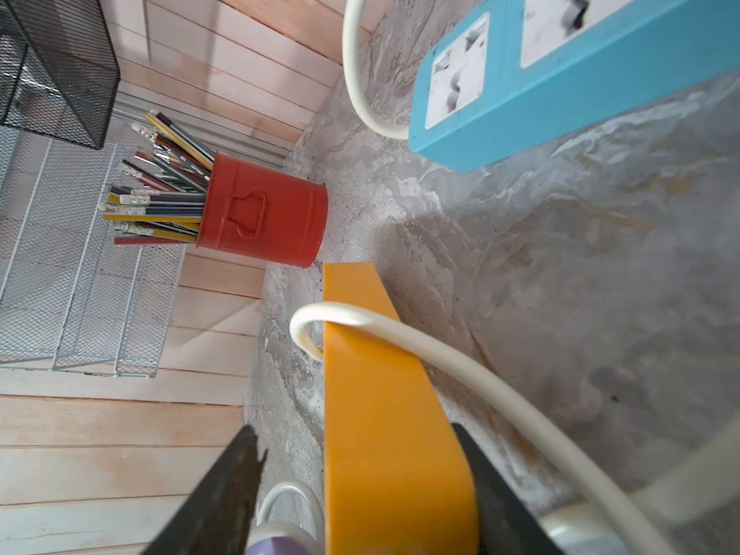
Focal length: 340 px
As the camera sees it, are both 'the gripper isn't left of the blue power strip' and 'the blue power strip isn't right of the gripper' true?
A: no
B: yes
A
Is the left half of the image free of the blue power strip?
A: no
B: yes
B
